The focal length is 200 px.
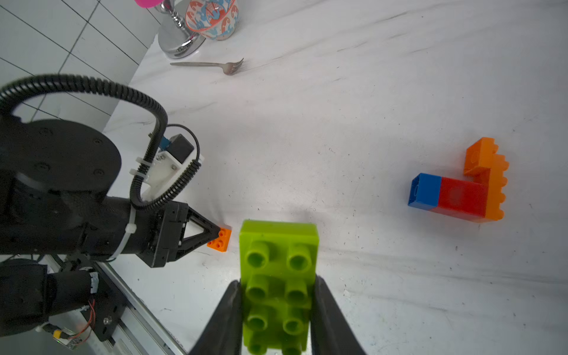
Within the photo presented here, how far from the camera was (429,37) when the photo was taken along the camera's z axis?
294 mm

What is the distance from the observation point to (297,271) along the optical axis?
78mm

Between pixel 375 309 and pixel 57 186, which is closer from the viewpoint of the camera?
pixel 57 186

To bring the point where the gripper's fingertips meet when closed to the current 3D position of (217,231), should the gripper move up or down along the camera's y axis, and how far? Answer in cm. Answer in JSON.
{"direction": "down", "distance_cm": 2.4}

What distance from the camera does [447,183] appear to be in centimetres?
21.0

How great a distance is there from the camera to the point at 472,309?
0.663 feet

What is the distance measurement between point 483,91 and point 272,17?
0.380 metres

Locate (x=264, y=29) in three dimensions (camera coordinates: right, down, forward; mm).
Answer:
(-28, -286, 413)

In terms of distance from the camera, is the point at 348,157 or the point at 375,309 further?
the point at 348,157

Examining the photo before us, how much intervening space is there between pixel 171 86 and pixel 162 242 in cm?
38.0

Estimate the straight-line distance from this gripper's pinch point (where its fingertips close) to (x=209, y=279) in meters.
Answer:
0.254

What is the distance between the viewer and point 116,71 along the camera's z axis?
55.3cm

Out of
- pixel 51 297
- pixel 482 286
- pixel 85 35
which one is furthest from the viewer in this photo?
pixel 85 35

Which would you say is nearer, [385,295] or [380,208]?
[385,295]

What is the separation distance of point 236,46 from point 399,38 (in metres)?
0.307

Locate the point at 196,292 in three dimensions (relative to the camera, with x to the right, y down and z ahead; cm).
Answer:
(-12.5, 16.5, 30.7)

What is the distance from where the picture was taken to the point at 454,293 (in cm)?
21.0

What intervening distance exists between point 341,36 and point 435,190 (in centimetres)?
28.2

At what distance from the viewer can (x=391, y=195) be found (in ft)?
0.836

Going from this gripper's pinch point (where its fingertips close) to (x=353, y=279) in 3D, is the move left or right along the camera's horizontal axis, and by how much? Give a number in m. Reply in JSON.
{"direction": "right", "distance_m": 0.093}

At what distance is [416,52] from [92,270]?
0.661 meters

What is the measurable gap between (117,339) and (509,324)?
52.7cm

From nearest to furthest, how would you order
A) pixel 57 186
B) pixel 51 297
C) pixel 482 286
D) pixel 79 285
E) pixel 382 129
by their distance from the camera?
pixel 57 186 < pixel 482 286 < pixel 382 129 < pixel 51 297 < pixel 79 285

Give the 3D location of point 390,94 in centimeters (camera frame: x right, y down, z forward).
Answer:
(16.4, -11.3, 29.0)

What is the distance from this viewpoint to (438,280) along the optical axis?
217 millimetres

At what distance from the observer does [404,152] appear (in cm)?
26.3

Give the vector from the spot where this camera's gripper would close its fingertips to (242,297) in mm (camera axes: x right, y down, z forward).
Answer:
(-16, -2, -9)
